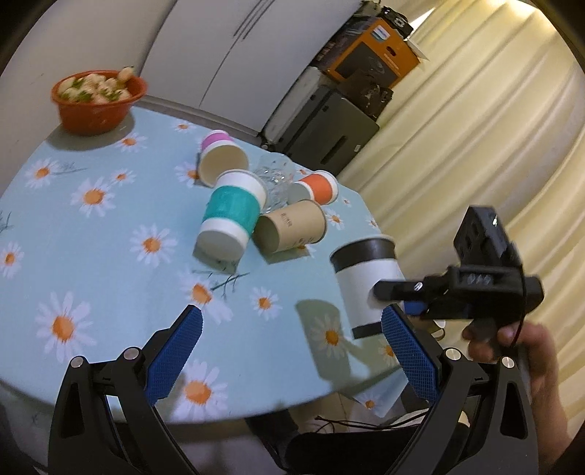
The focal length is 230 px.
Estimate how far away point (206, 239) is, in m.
0.223
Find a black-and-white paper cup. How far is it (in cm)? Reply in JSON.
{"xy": [362, 262], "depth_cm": 20.2}
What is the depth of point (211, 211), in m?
0.228
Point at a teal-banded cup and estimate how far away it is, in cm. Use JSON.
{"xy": [238, 197], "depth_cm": 24.0}
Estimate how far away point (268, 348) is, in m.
0.220
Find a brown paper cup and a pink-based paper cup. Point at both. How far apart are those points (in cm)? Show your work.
Brown paper cup: at (295, 225), depth ≈ 28.9 cm
Pink-based paper cup: at (220, 155), depth ≈ 28.7 cm
Offset in the image plane ≈ 14.5 cm
Depth offset = 28.9 - 28.7 = 0.2 cm
Straight-line distance = √(offset in the image plane² + depth offset²) = √(14.5² + 0.2²) = 14.5 cm
